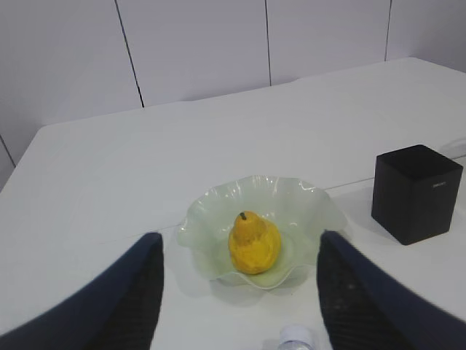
Query: Taking image rows numbered from the top, is the row of the yellow pear minus the row of the bottle at (295, 335) positive or negative?
(A) negative (B) positive
Result: (A)
Query: If only the gripper can be moved, which way, right or left, should it go in the camera image to line up with the bottle at (295, 335)?
(A) left (B) right
Result: (B)
